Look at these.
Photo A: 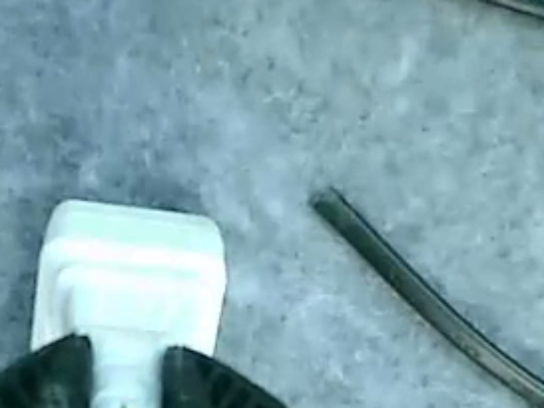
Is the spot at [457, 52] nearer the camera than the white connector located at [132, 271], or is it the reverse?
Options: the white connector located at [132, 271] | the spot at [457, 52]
the white connector located at [132, 271]
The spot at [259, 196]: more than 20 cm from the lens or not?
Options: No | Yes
No
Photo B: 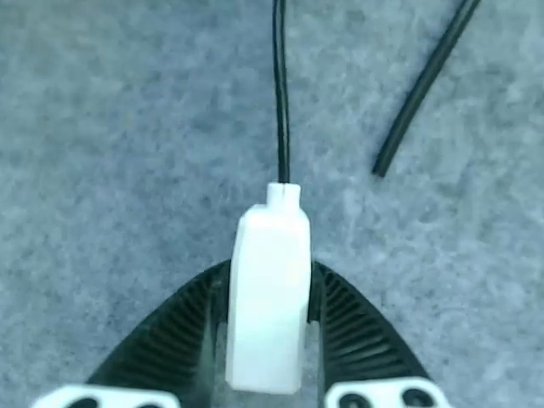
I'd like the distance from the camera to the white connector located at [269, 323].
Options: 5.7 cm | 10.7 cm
10.7 cm
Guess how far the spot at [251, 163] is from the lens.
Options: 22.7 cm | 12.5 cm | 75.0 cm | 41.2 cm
12.5 cm
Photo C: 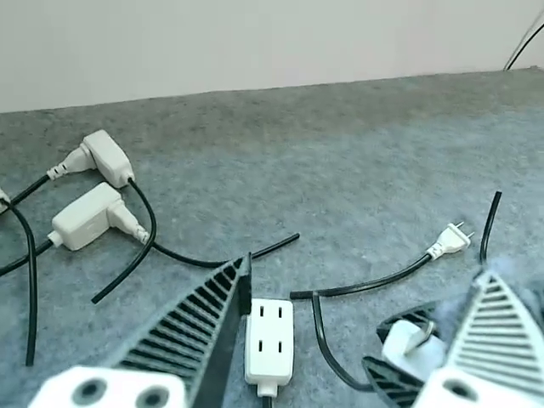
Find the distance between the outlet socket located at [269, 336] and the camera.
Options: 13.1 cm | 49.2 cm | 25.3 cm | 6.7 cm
25.3 cm
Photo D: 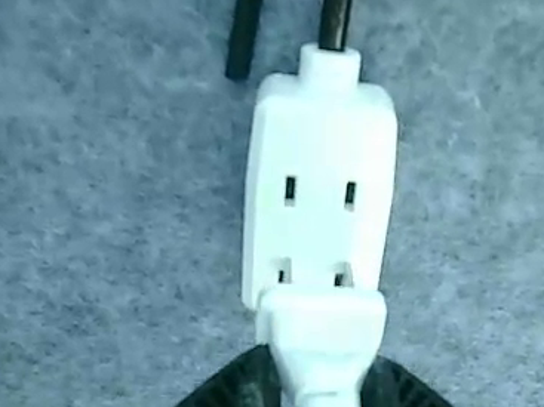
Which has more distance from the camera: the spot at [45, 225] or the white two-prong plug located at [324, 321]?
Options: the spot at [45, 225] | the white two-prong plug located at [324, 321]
the spot at [45, 225]
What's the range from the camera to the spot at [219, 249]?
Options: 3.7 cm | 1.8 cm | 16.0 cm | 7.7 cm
16.0 cm
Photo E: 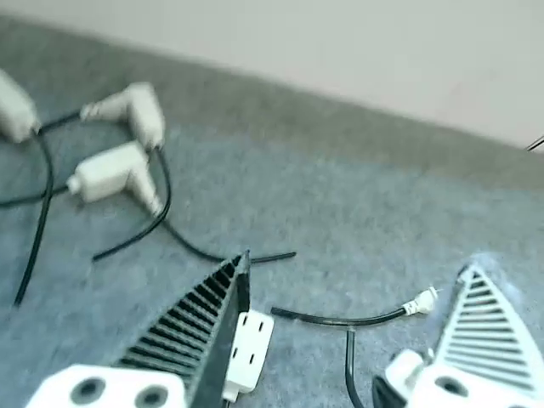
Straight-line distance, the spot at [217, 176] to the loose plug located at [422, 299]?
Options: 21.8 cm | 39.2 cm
21.8 cm
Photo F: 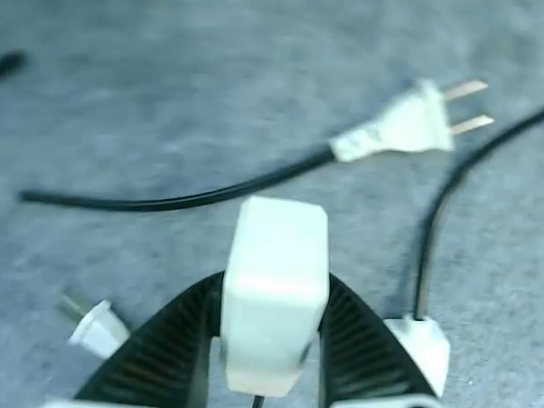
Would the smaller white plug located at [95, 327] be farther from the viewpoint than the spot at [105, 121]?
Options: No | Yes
Yes
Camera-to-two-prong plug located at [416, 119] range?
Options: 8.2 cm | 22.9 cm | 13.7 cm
13.7 cm
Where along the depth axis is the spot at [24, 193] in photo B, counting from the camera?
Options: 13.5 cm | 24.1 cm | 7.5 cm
13.5 cm
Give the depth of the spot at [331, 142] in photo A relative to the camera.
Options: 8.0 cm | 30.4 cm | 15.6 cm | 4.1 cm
15.6 cm
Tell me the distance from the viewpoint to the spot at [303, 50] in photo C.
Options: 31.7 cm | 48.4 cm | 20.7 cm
48.4 cm
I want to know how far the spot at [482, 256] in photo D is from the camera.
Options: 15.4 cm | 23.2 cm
15.4 cm
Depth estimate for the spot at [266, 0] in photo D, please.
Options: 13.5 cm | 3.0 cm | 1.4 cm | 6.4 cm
13.5 cm
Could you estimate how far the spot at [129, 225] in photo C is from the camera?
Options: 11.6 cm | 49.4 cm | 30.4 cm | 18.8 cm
30.4 cm
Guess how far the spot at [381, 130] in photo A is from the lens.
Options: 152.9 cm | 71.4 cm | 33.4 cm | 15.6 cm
15.6 cm
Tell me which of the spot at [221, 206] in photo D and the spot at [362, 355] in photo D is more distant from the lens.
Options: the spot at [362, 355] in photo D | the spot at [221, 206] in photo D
the spot at [221, 206] in photo D
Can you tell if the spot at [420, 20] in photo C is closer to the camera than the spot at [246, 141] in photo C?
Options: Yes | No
No
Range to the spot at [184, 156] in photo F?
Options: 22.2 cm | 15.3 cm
15.3 cm
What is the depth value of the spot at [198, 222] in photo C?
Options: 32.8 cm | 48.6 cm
32.8 cm
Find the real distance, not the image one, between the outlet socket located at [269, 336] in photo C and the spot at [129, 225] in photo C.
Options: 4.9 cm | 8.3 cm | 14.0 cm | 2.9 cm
14.0 cm
